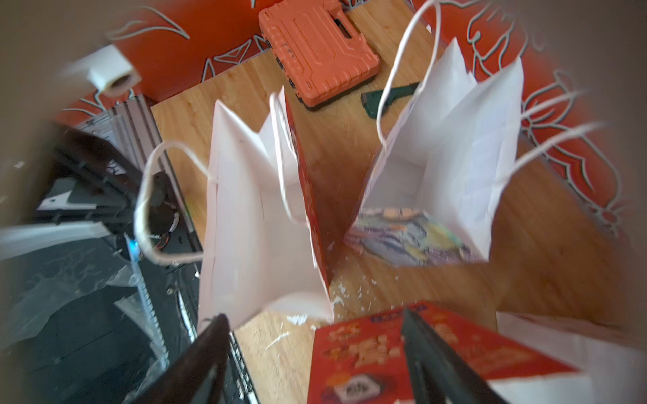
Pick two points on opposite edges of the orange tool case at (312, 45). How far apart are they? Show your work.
Actual size ≈ 19.6 cm
Edge pixels: (279, 65), (351, 24)
Size in pixels = √((351 - 279)² + (65 - 24)²) = 83 px
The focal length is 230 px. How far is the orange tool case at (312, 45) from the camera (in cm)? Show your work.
Depth = focal length · actual size / size in pixels = 230 · 19.6 / 83 = 54.3 cm
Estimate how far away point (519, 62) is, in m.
0.234
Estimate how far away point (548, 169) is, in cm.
48.7
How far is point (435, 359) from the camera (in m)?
0.071
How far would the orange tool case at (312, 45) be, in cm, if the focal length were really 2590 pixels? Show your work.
Depth = focal length · actual size / size in pixels = 2590 · 19.6 / 83 = 611.6 cm
